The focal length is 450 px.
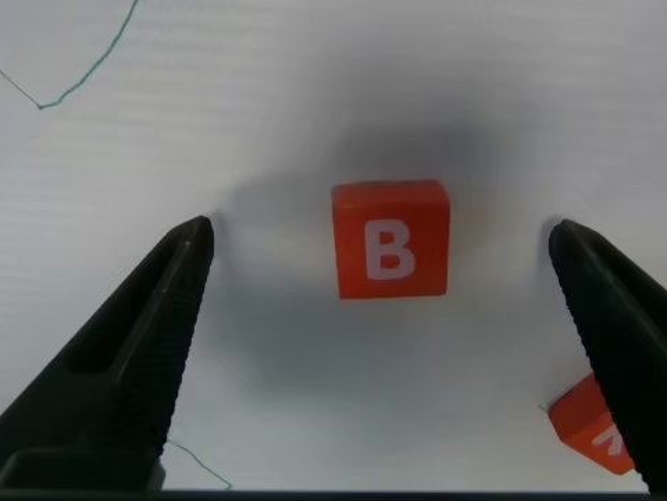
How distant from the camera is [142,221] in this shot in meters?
0.14

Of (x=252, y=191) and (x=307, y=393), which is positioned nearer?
(x=252, y=191)

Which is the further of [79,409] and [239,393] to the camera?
[239,393]

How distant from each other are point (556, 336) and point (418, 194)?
76 mm

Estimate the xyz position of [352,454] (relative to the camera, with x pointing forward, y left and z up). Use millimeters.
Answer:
(177, -8, -80)

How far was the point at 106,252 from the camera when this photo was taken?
14.0 centimetres

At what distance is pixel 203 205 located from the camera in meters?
0.13

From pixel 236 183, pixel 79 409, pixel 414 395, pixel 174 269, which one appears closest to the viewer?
pixel 79 409

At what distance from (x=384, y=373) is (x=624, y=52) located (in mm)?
118

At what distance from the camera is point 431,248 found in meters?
0.12

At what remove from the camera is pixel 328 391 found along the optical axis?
162mm

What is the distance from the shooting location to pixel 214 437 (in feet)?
0.57

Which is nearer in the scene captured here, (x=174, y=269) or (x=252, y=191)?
(x=174, y=269)

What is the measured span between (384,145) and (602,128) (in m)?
0.06

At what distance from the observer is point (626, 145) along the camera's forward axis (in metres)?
0.12

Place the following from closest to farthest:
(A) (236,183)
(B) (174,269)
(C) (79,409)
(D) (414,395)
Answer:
(C) (79,409)
(B) (174,269)
(A) (236,183)
(D) (414,395)

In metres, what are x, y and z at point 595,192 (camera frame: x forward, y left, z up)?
(0.125, -0.075, 0.016)

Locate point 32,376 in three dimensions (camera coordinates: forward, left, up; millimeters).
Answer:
(164, 109, -46)

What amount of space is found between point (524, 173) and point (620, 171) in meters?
0.03

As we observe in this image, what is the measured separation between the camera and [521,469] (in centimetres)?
17.8

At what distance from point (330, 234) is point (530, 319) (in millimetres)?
72

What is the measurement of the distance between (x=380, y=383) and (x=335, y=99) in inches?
3.86

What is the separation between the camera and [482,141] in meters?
0.12
